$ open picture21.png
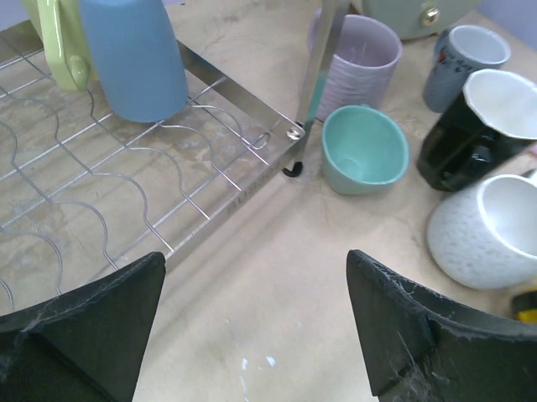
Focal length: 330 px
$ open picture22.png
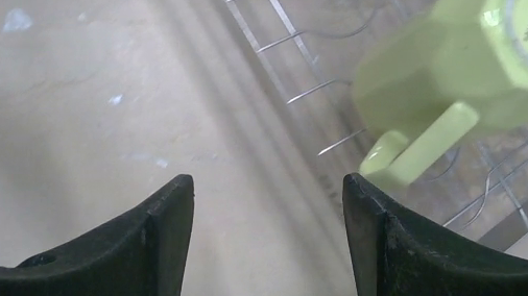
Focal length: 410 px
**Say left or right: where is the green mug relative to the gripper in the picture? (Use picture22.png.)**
right

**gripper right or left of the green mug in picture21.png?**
right

